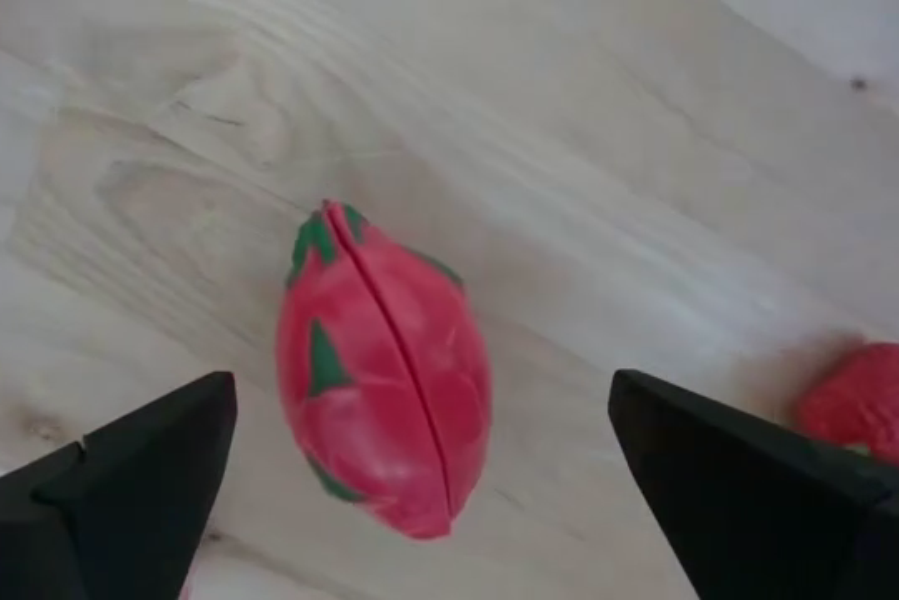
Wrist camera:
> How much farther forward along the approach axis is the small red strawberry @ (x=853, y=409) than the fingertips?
Roughly 25 millimetres
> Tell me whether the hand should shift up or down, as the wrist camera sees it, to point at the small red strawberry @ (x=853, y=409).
Down
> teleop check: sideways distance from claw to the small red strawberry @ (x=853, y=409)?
Right: 113 millimetres
